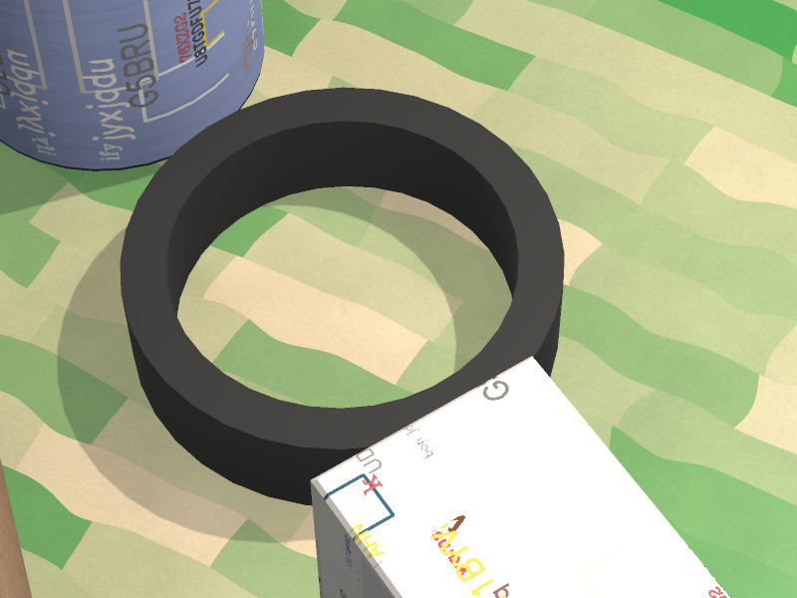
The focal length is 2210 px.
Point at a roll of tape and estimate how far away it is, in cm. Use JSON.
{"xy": [298, 161], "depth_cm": 50.6}
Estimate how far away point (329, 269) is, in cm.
50.3
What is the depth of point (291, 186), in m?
0.51
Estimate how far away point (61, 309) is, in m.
0.50
